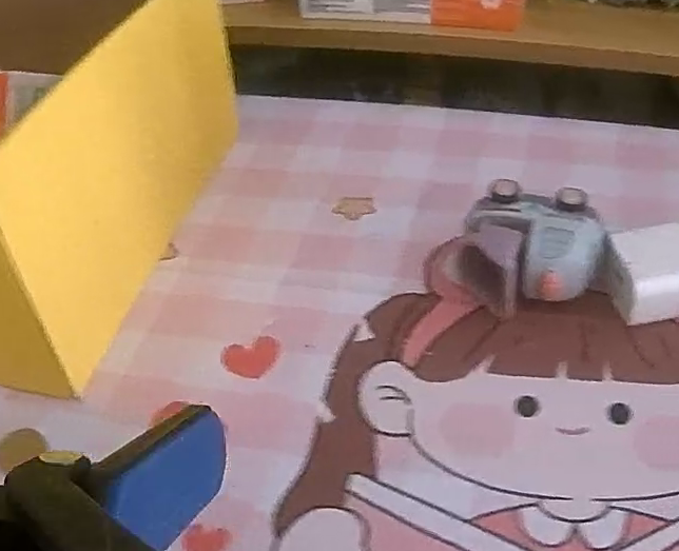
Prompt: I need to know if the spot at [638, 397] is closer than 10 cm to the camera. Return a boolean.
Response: False

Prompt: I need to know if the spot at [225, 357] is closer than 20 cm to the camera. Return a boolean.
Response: False

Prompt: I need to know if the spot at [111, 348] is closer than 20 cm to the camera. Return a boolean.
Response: False

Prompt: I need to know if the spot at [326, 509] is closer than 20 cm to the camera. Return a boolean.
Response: False

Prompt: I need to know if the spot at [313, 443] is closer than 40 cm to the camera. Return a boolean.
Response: True

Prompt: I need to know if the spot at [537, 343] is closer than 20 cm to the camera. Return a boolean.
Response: False

